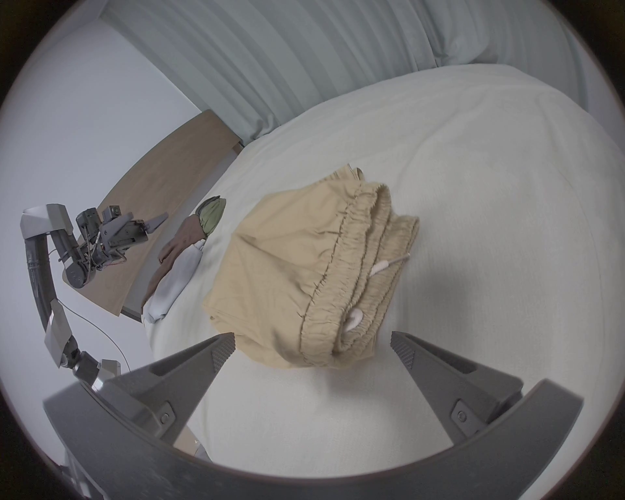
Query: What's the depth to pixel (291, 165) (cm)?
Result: Roughly 41.4 cm
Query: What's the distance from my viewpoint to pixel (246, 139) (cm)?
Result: Roughly 116.2 cm
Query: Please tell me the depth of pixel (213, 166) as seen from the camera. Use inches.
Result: Roughly 41.1 in
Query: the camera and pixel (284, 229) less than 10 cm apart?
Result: No
